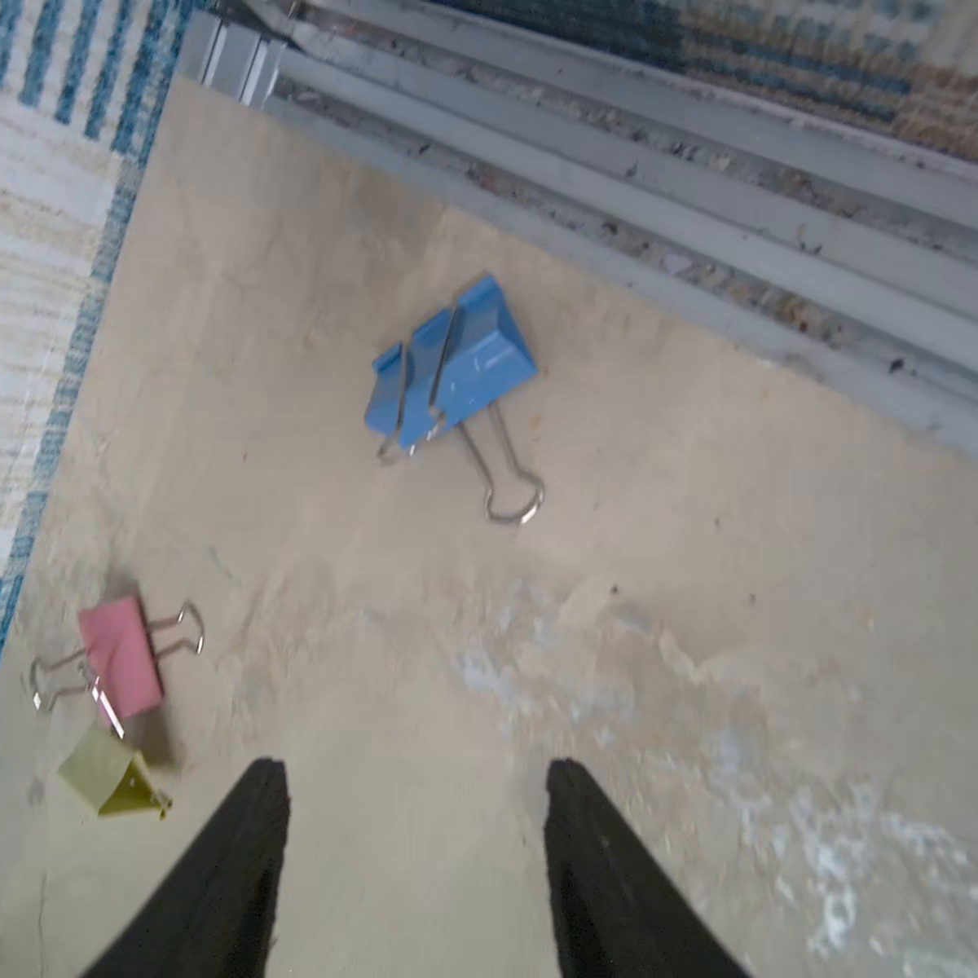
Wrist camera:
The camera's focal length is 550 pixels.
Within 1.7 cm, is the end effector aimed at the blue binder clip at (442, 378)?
no
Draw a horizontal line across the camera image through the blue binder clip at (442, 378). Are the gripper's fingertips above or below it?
The gripper's fingertips appear below the blue binder clip at (442, 378) in the camera image.
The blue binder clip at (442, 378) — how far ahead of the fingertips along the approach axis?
Around 4.0 in to go.
